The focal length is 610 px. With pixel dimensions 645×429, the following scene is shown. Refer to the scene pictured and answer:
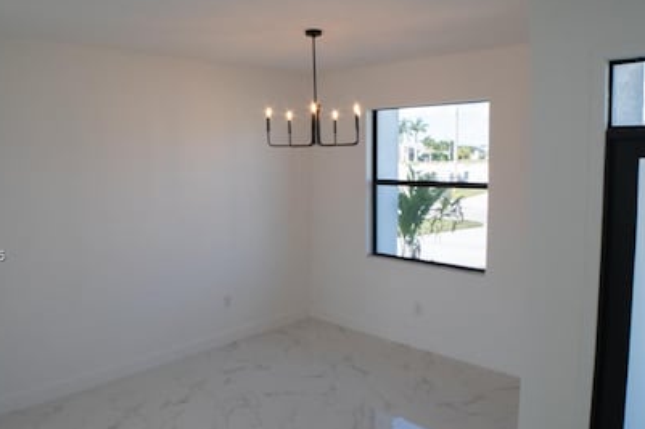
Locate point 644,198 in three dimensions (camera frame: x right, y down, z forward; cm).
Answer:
(153, -7, 295)

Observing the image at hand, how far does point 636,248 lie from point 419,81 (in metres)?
2.83

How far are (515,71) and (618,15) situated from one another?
1837mm

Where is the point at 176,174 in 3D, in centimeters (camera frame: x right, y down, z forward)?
(-125, -34, 525)

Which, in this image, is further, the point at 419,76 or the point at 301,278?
the point at 301,278

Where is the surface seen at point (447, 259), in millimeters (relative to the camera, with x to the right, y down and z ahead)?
(1112, 405, 5439)

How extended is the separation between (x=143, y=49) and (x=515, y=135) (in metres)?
2.91

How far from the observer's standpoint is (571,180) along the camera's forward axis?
10.2ft

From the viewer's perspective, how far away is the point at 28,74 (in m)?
4.32

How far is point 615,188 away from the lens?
119 inches

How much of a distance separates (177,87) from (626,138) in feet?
11.6

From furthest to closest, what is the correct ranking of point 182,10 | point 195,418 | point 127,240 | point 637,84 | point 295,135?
point 295,135 → point 127,240 → point 195,418 → point 182,10 → point 637,84

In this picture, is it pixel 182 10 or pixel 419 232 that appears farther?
pixel 419 232

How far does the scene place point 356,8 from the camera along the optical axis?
3508 mm

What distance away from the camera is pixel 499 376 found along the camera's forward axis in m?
4.89

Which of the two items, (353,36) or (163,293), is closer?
(353,36)

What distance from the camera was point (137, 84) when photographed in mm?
4923

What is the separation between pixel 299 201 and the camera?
6.37m

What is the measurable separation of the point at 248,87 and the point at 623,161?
3.61m

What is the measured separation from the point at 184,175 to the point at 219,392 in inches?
74.1

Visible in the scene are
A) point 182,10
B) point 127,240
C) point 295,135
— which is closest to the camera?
point 182,10

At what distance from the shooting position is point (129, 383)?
4805 millimetres

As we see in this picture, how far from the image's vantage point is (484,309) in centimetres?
507
